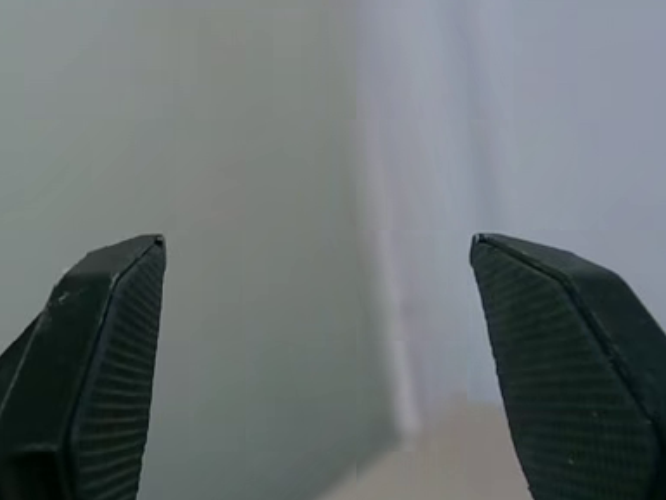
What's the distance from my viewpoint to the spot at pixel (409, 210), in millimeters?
803 mm
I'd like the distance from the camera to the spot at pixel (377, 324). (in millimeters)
829 mm
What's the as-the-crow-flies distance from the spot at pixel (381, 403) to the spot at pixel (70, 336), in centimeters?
79.9 cm
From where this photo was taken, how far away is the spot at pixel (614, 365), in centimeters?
7.1 cm
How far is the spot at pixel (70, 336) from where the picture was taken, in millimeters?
69 mm
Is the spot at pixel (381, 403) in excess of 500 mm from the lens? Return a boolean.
true
